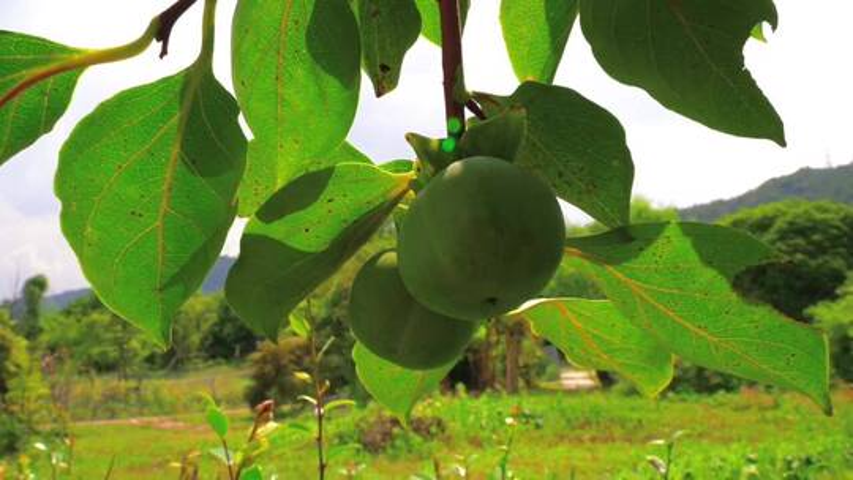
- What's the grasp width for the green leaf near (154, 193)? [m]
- 0.063 m
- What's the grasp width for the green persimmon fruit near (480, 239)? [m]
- 0.060 m
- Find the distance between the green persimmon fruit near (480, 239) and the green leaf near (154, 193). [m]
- 0.117 m
